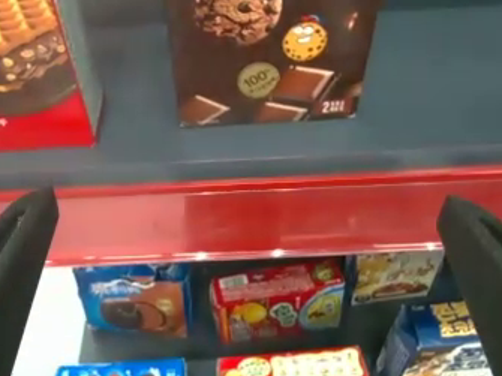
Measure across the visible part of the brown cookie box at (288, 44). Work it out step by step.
Real size ≈ 8.7 cm
Opposite edges: (171, 44), (370, 44)
Size in the image = 370 − 171 = 199 px
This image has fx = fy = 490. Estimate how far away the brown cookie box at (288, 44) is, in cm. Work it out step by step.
Distance = focal length × real size / size in the image = 490 × 8.7 / 199 = 21.4 cm
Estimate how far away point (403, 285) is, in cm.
61.2
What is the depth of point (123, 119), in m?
0.255
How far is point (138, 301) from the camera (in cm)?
58.8
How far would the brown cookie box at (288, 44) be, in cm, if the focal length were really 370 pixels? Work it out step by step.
Distance = focal length × real size / size in the image = 370 × 8.7 / 199 = 16.2 cm
